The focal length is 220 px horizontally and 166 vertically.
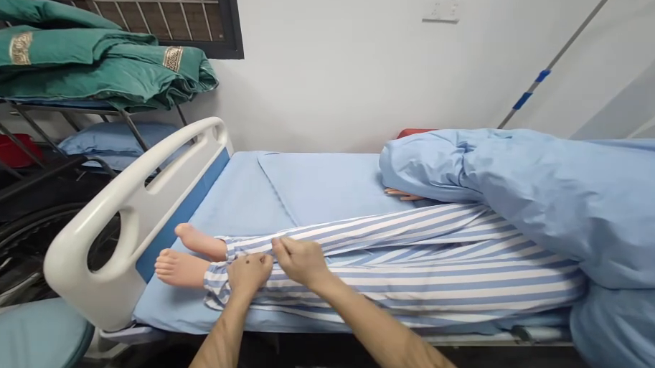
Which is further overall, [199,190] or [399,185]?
[399,185]

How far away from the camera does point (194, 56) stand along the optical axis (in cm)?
98.4

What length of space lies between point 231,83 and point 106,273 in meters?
1.294

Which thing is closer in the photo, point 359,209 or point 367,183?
point 359,209

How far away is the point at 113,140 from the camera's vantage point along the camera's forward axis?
1089mm

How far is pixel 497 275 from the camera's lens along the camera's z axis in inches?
19.48

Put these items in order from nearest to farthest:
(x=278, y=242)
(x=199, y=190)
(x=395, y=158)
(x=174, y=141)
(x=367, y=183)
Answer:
(x=278, y=242), (x=174, y=141), (x=199, y=190), (x=395, y=158), (x=367, y=183)

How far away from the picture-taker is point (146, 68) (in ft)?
2.676

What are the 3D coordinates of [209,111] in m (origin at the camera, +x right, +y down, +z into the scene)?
(-0.714, -0.578, 1.287)

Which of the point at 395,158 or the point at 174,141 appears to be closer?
the point at 174,141

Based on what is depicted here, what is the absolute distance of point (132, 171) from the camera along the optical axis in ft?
1.383

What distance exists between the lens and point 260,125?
54.70 inches

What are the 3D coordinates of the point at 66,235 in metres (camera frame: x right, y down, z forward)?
(-0.408, 0.107, 0.301)

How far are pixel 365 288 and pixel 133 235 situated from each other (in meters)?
0.500

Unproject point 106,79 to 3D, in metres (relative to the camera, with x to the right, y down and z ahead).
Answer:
(-0.777, -0.485, 0.705)

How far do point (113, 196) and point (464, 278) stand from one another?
2.353ft

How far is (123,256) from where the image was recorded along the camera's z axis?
399 millimetres

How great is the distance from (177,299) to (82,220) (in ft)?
0.933

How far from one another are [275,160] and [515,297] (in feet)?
3.022

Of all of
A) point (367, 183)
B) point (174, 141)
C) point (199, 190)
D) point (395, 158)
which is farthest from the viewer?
point (367, 183)

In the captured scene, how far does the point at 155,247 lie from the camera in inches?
18.74

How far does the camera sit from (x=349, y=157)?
1.143 metres

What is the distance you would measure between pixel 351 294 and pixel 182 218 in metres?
0.531
